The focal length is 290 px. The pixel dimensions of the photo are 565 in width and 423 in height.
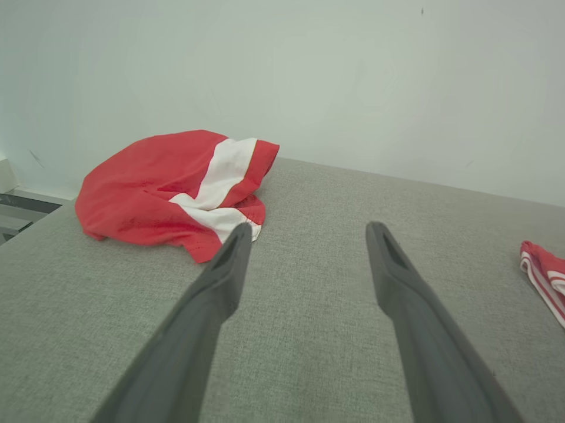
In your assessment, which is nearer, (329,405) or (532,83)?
(329,405)

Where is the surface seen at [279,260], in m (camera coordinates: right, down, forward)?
(-0.002, 0.043, 0.251)

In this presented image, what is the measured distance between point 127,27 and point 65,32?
141 mm

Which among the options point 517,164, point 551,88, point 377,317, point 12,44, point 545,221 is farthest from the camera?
point 12,44

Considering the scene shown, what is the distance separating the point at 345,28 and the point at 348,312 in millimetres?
500

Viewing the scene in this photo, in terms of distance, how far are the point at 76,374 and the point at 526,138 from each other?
737mm

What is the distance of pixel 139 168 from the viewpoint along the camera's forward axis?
0.313 meters

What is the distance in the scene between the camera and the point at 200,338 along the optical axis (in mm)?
69

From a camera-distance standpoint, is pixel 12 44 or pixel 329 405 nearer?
pixel 329 405

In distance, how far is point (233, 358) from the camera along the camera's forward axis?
181mm

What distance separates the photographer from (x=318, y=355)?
0.604ft

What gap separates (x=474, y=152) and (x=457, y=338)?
0.619m

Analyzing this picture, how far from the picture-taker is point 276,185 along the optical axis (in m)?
0.370

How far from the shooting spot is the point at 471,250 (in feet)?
0.896

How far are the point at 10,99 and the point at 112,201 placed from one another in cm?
67.0

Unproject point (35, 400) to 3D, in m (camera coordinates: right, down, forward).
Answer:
(-0.141, 0.108, 0.160)

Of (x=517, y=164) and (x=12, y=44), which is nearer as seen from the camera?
(x=517, y=164)

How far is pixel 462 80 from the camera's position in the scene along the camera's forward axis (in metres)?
0.498

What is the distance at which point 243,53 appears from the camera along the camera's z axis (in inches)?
21.76

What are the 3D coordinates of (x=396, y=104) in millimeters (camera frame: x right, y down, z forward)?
(219, -206, 540)

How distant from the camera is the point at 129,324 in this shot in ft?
0.654

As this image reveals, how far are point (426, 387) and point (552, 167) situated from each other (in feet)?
2.349

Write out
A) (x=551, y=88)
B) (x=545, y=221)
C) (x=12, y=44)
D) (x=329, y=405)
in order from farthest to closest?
1. (x=12, y=44)
2. (x=551, y=88)
3. (x=545, y=221)
4. (x=329, y=405)
